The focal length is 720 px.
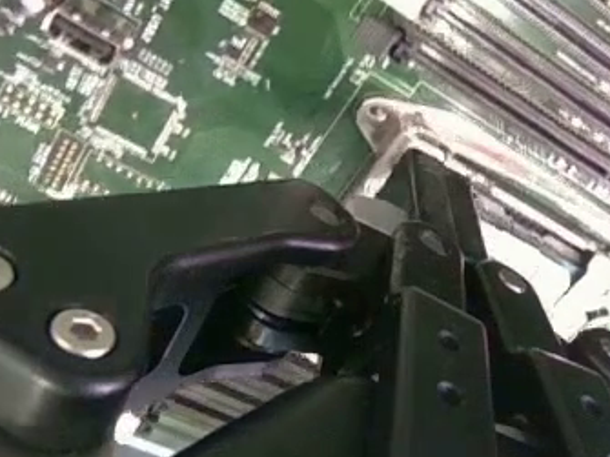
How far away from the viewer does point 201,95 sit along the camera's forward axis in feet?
0.54

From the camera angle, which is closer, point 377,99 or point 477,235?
point 477,235

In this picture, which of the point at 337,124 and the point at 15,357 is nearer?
the point at 15,357

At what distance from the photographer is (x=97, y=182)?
0.581ft

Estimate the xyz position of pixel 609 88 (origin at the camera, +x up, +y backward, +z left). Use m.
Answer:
(0.032, -0.157, -0.069)

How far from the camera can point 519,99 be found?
0.522 ft

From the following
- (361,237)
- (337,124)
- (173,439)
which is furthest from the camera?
(173,439)

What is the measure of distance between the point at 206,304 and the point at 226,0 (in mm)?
79

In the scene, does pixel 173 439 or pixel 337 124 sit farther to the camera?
pixel 173 439

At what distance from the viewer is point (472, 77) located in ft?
0.51

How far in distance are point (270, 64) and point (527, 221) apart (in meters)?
0.07

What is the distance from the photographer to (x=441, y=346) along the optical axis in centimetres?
9.0

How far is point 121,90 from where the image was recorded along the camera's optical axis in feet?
0.54

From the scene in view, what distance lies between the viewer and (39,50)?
0.16 metres

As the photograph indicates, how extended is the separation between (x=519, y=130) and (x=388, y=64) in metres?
0.03

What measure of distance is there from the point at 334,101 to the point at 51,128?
0.06 m

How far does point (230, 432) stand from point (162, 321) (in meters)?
0.02

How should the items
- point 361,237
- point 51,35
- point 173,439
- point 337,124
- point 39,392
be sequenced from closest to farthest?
point 39,392 < point 361,237 < point 51,35 < point 337,124 < point 173,439

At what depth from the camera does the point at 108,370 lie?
2.80 inches

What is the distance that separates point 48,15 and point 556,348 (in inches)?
4.38

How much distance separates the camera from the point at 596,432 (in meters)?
0.08

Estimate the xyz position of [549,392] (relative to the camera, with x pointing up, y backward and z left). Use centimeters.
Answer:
(-2.1, -8.9, -3.1)

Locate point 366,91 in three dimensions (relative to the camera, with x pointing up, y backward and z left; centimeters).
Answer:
(3.1, -16.2, -1.4)
